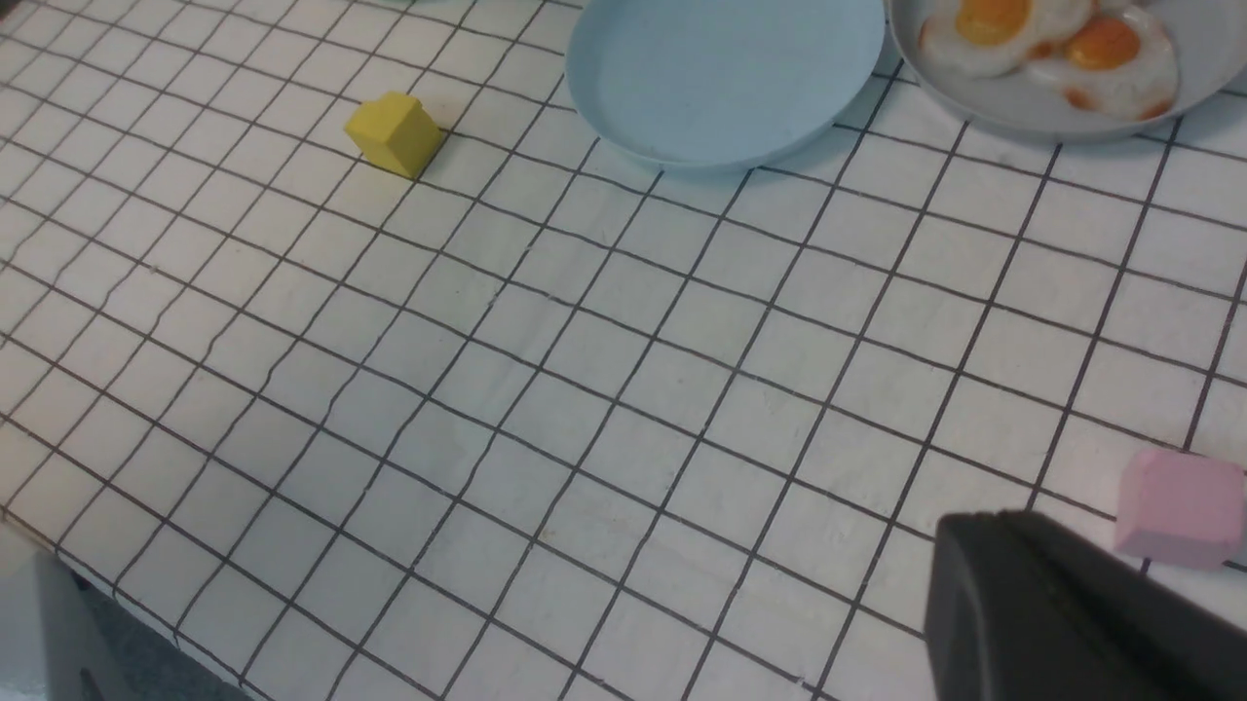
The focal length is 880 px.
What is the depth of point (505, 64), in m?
0.59
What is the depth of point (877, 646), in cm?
37.1
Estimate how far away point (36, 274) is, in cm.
61.2
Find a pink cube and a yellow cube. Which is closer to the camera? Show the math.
Pink cube: at (1180, 507), depth: about 33.3 cm
Yellow cube: at (392, 129), depth: about 53.3 cm
Compare the depths: 33.3 < 53.3
Closer: pink cube
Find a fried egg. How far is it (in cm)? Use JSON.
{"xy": [985, 35], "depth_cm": 49.4}
